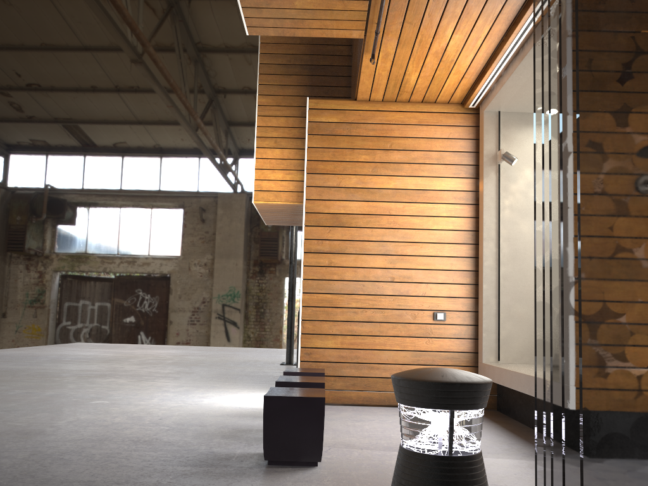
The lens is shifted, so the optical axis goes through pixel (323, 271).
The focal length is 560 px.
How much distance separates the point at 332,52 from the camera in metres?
6.99

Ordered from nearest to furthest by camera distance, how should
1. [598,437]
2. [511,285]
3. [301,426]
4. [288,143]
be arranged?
[598,437] → [301,426] → [511,285] → [288,143]

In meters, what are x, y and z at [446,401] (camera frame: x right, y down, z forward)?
(0.30, 0.32, 1.39)

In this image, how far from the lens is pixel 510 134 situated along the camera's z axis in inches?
216

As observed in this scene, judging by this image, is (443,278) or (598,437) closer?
(598,437)

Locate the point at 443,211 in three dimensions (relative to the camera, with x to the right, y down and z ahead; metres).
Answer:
(1.19, -0.59, 5.61)

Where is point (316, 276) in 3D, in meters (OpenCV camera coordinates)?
(-0.08, 0.05, 5.55)

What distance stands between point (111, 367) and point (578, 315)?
8650 millimetres

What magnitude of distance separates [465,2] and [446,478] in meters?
3.55

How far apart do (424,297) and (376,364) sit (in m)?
0.81

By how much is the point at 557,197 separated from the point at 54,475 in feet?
8.97

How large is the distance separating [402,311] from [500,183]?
61.6 inches

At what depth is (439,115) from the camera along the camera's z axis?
5.70 m

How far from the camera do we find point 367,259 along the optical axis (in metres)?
5.56

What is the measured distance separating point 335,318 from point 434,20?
278 cm

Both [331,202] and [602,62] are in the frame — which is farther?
[331,202]

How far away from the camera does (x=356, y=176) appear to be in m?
5.64

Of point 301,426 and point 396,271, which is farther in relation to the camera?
point 396,271

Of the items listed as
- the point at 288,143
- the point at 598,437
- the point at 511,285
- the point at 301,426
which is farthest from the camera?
the point at 288,143

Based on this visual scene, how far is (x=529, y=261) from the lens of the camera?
5.38 m

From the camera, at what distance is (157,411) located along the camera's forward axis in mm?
4803

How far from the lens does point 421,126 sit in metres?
5.68

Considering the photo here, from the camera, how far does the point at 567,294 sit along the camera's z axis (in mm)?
1126
